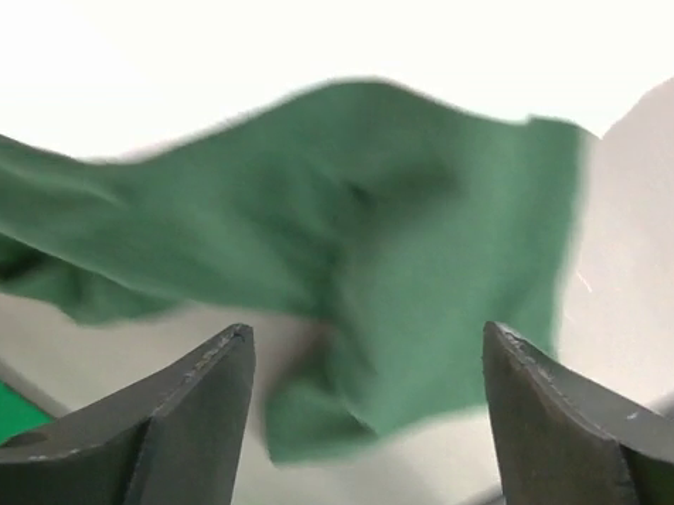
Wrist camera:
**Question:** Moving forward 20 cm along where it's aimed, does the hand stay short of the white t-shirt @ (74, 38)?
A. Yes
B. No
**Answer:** B.

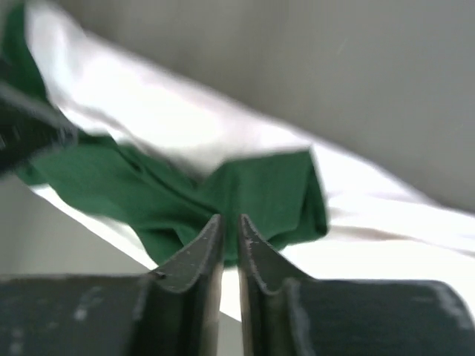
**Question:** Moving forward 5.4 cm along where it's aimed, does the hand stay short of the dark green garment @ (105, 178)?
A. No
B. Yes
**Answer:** B.

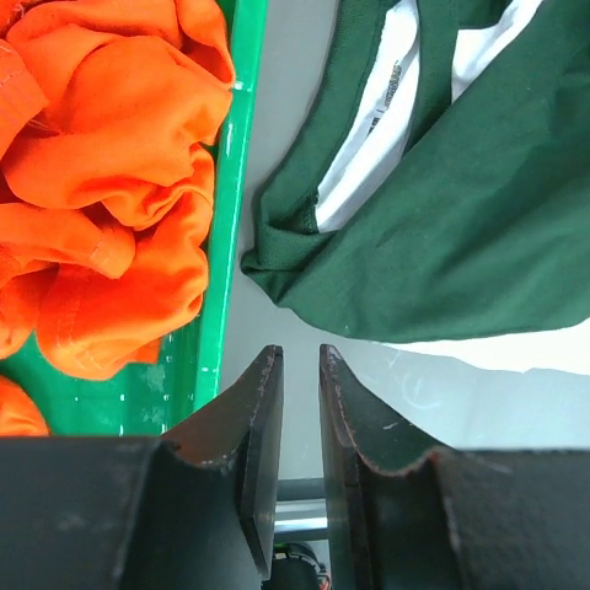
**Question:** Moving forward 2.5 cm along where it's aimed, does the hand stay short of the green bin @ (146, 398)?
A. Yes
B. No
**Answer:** A.

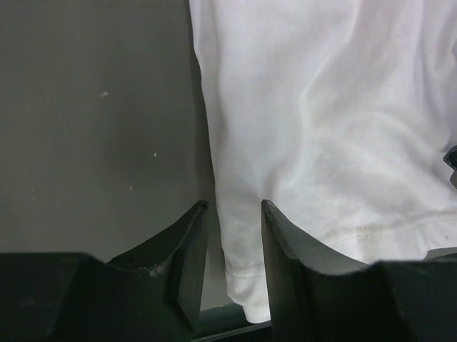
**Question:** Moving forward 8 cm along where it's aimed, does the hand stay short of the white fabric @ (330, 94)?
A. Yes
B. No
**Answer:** B.

